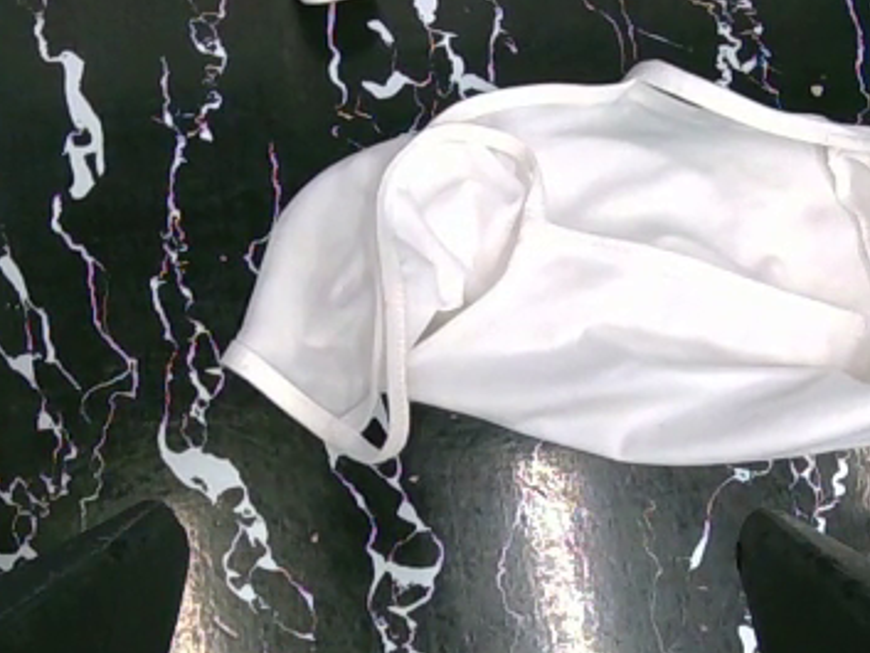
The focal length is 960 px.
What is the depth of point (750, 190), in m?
0.346
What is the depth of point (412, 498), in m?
0.335
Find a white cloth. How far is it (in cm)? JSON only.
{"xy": [654, 267], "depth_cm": 32.9}
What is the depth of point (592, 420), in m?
0.333
